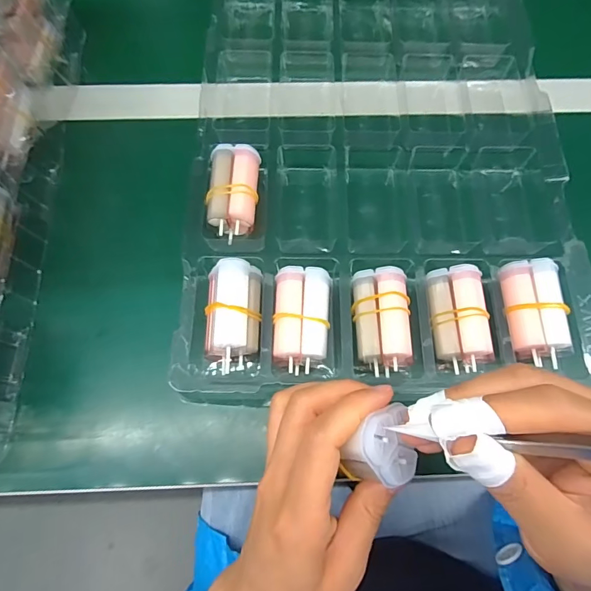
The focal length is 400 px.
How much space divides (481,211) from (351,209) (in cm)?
10.3

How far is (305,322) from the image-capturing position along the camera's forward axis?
0.838 ft

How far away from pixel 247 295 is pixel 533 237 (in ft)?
0.738

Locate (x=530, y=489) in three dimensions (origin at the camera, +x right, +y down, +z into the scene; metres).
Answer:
(0.090, 0.074, 0.148)

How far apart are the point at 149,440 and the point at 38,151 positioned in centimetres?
24.1

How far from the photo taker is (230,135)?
0.335m

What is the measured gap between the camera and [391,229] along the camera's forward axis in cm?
31.6

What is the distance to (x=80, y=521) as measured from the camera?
0.798 meters

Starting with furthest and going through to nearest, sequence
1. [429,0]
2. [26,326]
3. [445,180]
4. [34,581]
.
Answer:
[34,581] → [429,0] → [445,180] → [26,326]

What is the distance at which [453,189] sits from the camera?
32.5 cm

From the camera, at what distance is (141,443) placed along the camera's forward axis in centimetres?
25.7

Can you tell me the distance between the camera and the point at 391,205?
0.323 m

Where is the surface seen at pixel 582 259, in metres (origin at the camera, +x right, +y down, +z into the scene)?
(0.197, -0.025, 0.271)

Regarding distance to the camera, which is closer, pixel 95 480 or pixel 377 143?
pixel 95 480

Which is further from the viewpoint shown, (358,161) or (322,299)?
(358,161)

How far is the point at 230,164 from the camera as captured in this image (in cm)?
30.0

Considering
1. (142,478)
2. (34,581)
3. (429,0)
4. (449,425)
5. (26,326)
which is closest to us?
(449,425)

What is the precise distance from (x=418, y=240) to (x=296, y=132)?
141 millimetres

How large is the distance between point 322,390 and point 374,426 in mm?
34

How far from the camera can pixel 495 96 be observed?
0.358 meters

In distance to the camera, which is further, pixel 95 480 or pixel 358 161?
pixel 358 161

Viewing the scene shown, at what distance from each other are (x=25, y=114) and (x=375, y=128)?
0.919ft

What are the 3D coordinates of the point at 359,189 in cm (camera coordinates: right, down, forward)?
(5.2, -8.5, 32.7)
